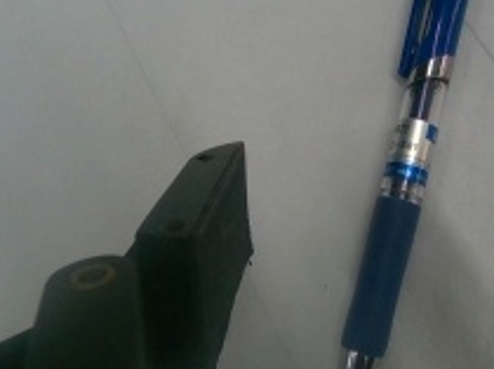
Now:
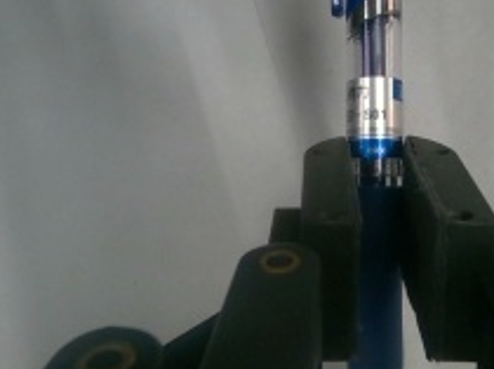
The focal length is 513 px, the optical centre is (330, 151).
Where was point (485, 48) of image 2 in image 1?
out of view
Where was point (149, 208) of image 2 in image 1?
[9, 164]
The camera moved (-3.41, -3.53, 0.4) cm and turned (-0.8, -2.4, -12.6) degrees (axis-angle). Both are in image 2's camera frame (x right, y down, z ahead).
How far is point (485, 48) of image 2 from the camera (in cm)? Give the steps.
Same point in image 1: out of view, so can't triangulate
Depth by eye ~ 16.2 cm
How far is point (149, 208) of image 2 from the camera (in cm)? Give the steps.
Same point in image 1: (9, 164)
Lens distortion: small
Corrected for the turn = (9, 164) rotated by (0.8, 2.4, 12.6) degrees = (43, 90)
Shift in y = 90 - 208 = -118 px
Pixels from centre = 90 - 151 = -61 px
Depth = (focal length * move down - pixels from centre * move ahead) / shift = (513 * (-3.53) - (-61) * 0.4) / (-118) = (-1810.89 - (-24.4)) / (-118) = -1786.49 / (-118) = 15.1 cm
